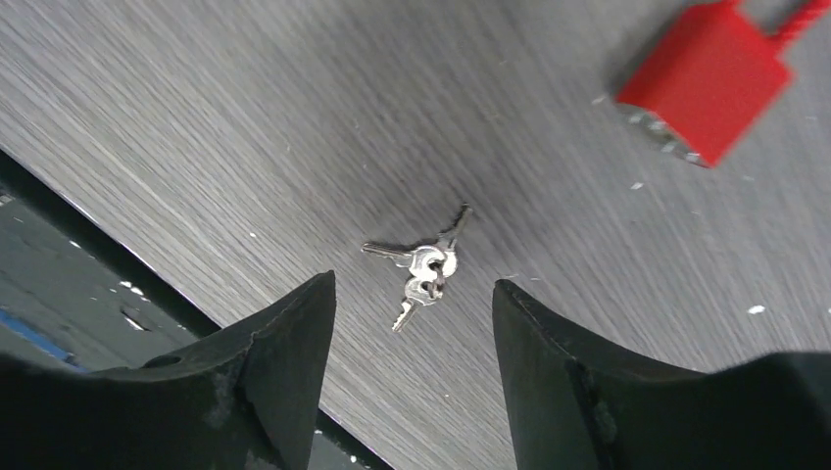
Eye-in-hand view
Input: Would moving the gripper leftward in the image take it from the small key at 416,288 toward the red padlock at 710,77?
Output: no
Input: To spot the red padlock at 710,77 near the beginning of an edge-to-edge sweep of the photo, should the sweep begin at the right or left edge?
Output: right
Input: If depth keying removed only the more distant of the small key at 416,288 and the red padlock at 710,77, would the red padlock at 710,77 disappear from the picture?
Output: no
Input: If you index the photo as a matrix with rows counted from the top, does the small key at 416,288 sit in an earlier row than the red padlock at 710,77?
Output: no
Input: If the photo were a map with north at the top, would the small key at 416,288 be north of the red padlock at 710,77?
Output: no
